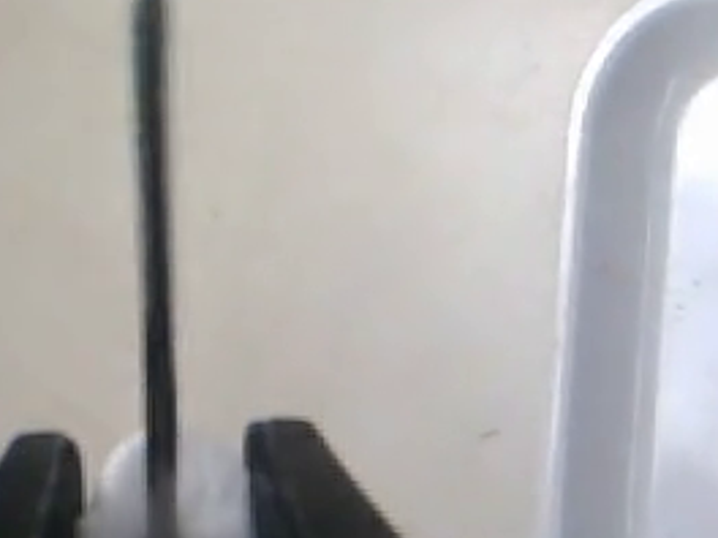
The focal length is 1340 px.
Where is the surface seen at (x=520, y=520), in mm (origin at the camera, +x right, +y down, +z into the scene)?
(34, 54, 306)

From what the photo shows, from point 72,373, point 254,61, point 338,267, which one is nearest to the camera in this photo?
point 338,267

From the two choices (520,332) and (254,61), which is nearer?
(520,332)

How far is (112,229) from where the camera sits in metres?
0.47

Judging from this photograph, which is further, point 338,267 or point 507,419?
point 338,267

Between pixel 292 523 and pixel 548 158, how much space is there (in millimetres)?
217

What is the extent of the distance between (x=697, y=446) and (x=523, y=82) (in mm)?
90

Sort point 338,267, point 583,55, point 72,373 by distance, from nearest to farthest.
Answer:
point 583,55, point 338,267, point 72,373

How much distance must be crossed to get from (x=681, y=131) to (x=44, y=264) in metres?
0.30

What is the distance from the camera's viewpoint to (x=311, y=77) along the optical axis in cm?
37.9

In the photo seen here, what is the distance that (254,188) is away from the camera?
397 mm

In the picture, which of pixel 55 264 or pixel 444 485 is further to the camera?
pixel 55 264

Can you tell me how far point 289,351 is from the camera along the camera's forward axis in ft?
1.24

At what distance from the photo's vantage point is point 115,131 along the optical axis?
470mm

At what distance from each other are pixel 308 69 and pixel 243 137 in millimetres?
36

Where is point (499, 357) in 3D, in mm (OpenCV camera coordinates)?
(31, 20, 314)

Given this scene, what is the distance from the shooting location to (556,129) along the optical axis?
0.30 meters

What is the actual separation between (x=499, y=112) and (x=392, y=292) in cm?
5.5

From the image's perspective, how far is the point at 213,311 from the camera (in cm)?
41.1

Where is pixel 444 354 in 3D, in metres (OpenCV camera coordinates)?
(0.020, 0.020, 0.329)

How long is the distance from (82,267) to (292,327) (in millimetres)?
135

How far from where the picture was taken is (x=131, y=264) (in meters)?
0.45

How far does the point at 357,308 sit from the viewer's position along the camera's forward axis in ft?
1.17
